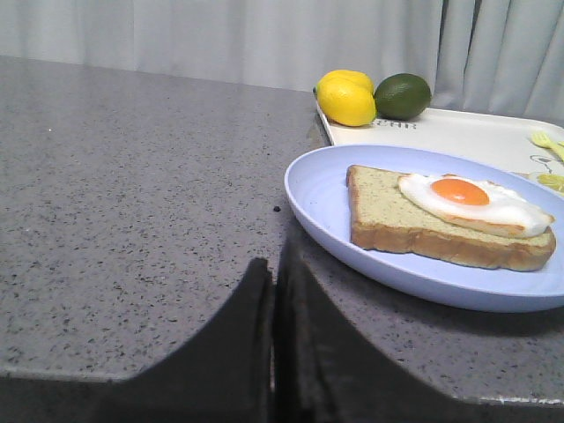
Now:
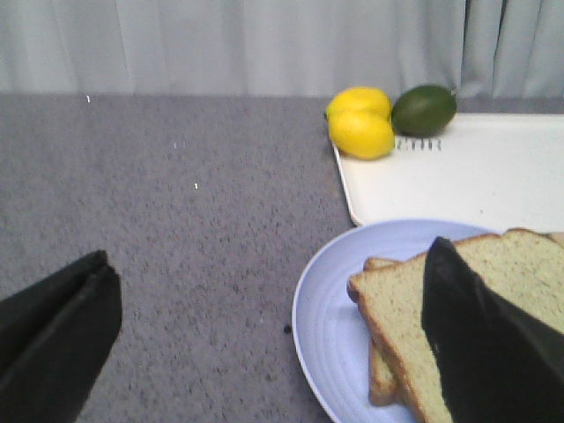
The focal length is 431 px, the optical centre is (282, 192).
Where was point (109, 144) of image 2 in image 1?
[113, 96]
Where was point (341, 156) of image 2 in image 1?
[327, 121]
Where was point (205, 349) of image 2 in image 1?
[202, 213]
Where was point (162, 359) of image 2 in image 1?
[161, 215]
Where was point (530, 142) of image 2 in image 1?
[494, 132]
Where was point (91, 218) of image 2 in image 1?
[95, 134]
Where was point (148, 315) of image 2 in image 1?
[148, 190]
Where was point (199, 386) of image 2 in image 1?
[196, 231]
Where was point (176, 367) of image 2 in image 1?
[175, 220]
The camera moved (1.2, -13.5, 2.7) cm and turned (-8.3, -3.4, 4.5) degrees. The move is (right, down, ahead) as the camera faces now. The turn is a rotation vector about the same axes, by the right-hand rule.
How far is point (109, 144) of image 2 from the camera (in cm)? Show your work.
Same point in image 1: (113, 96)
Lens distortion: small
Corrected for the turn = (113, 96) rotated by (8.3, 3.4, -4.5) degrees = (126, 44)
Parallax in y = 44 - 144 = -100 px
Pixels from centre = 44 - 192 = -148 px
Depth = (focal length * move down - pixels from centre * move ahead) / parallax = (431 * (-13.5) - (-148) * 2.7) / (-100) = (-5818.5 - (-399.6)) / (-100) = -5418.9 / (-100) = 54.2 cm
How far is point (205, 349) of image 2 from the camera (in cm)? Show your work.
Same point in image 1: (202, 213)
Lens distortion: small
Corrected for the turn = (202, 213) rotated by (8.3, 3.4, -4.5) degrees = (227, 156)
Parallax in y = 156 - 349 = -193 px
Pixels from centre = 156 - 192 = -36 px
Depth = (focal length * move down - pixels from centre * move ahead) / parallax = (431 * (-13.5) - (-36) * 2.7) / (-193) = (-5818.5 - (-97.2)) / (-193) = -5721.3 / (-193) = 29.6 cm
